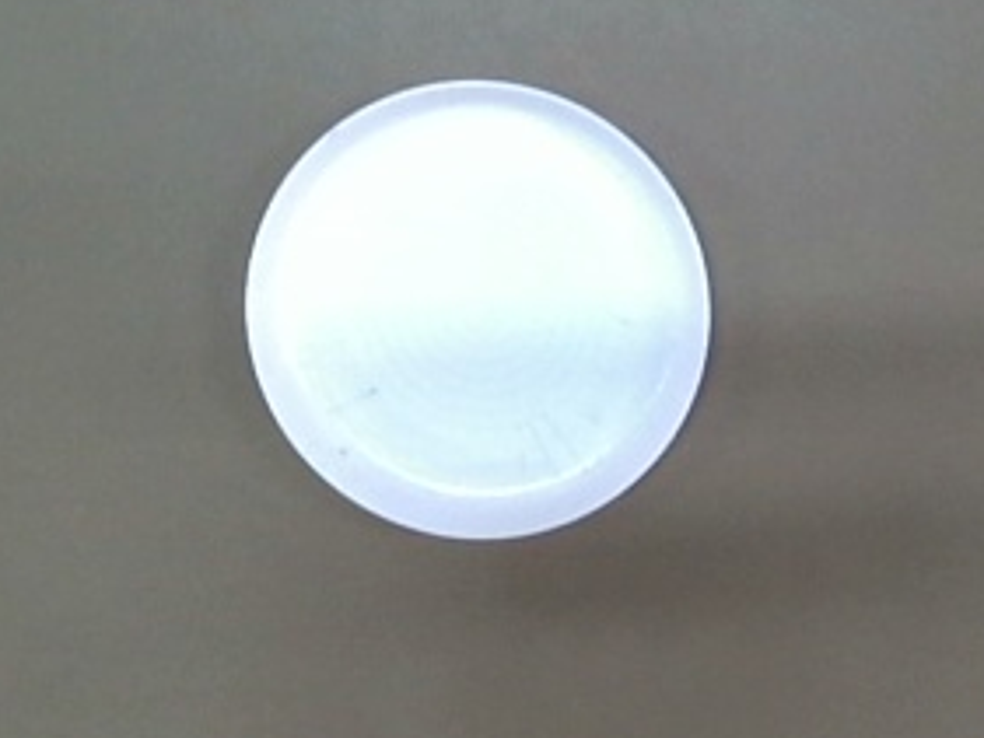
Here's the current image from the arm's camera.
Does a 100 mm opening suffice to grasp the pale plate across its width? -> No.
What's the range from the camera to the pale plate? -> 555 mm.
